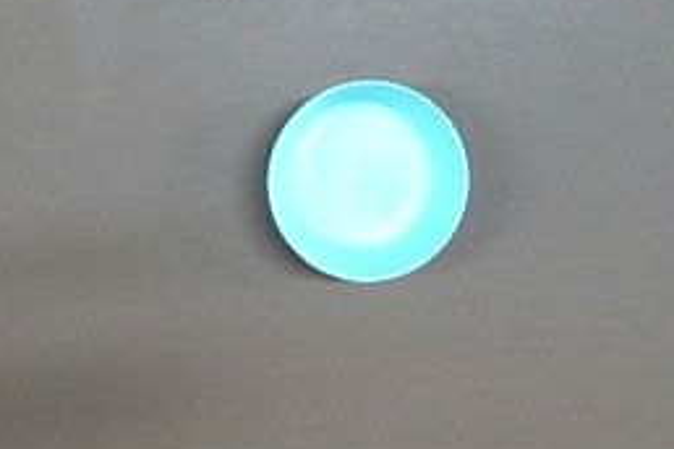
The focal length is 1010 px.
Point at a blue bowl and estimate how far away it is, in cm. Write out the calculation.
Pixel: (367, 170)
Endpoints: (267, 181), (468, 181)
Size in the image = 468 - 267 = 201 px
True size ≈ 12.3 cm
Distance from the camera = focal length · true size / size in the image = 1010 · 12.3 / 201 = 61.8 cm
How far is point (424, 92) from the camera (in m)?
0.634
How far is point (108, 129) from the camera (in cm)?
63.3
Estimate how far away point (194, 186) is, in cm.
63.8
